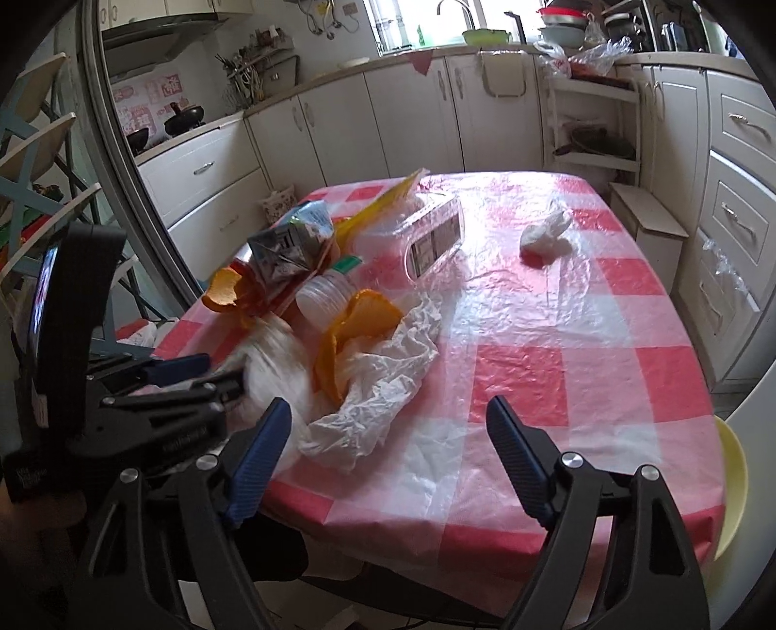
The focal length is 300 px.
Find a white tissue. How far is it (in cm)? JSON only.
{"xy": [386, 375], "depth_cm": 16.5}
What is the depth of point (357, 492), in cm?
13.3
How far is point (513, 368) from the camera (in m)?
0.17
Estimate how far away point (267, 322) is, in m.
0.21
